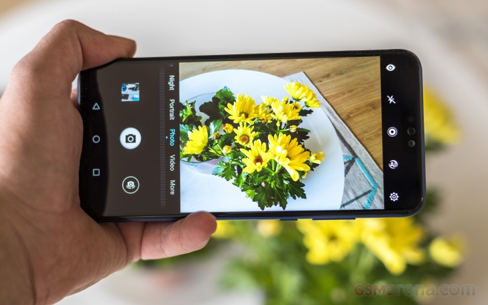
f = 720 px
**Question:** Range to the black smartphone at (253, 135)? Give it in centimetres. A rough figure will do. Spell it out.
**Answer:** Thirty-three centimetres

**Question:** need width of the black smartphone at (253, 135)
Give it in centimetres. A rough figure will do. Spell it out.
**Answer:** Seven centimetres

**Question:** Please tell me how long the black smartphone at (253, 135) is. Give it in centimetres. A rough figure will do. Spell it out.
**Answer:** Sixteen centimetres

